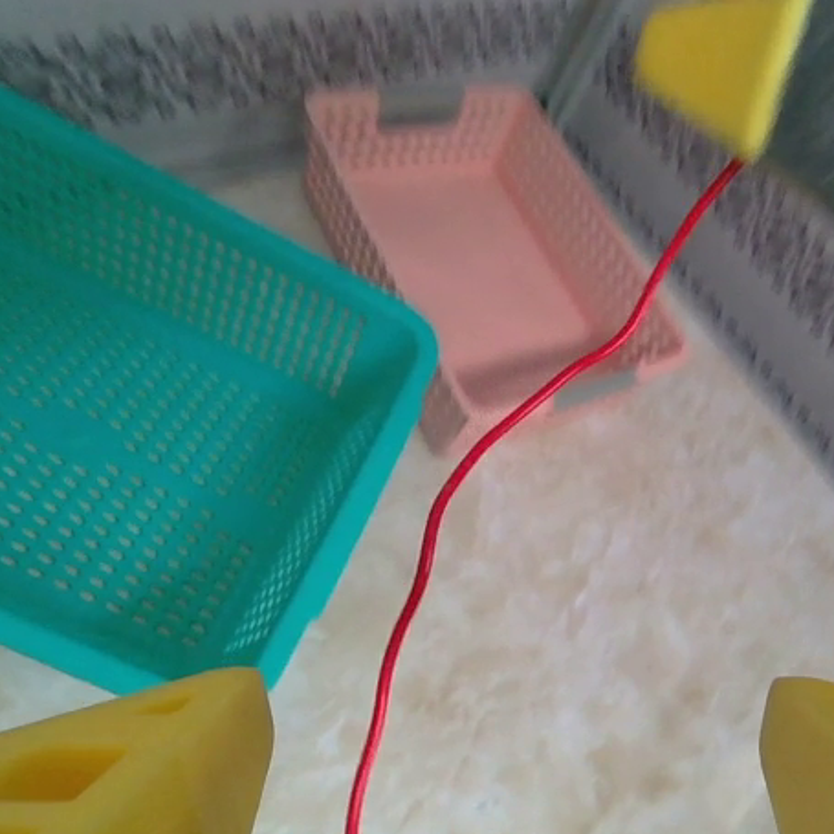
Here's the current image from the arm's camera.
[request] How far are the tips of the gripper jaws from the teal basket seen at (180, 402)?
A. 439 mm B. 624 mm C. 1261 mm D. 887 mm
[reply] A.
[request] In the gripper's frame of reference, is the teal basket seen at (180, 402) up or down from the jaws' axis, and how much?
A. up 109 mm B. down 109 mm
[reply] B.
